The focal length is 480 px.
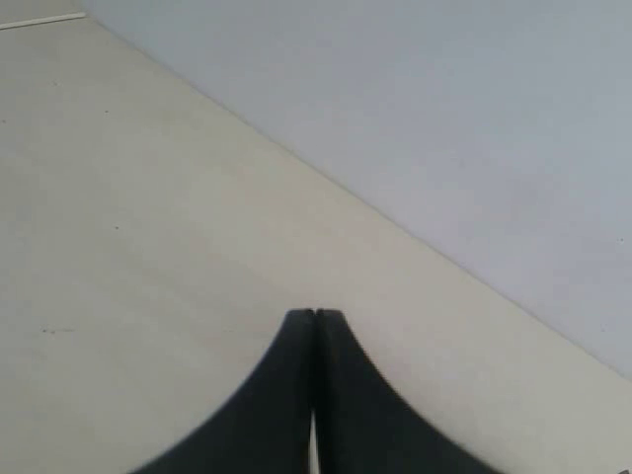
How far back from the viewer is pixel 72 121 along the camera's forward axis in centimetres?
45.6

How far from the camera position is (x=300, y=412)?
75 mm

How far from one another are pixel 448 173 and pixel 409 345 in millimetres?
248

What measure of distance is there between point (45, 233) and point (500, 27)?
482mm

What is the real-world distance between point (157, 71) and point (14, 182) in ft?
1.032

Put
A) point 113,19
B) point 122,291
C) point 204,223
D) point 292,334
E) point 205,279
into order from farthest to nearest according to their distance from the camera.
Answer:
1. point 113,19
2. point 204,223
3. point 205,279
4. point 122,291
5. point 292,334

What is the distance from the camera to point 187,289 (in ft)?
1.237

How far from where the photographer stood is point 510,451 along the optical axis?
0.451m

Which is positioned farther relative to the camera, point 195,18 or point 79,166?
point 195,18

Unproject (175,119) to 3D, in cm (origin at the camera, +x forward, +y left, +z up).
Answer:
(56.4, 16.1, 11.0)

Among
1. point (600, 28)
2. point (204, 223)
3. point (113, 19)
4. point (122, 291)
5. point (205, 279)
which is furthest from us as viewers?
point (113, 19)

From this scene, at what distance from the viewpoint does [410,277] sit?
1.946 feet

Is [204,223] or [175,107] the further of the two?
[175,107]

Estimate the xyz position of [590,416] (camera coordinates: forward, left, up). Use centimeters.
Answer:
(58.5, -32.8, -24.0)

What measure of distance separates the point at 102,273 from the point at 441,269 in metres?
0.454

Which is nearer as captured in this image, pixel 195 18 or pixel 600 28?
pixel 600 28

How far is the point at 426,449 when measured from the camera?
64 millimetres

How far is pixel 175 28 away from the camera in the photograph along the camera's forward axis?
0.621 m

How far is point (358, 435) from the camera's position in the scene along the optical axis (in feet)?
0.221

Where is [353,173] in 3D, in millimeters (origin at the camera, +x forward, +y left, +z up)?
(667, -53, 57)

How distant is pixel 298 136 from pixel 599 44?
1.177 feet

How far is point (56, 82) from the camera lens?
490 millimetres

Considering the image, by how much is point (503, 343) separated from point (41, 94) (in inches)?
22.64
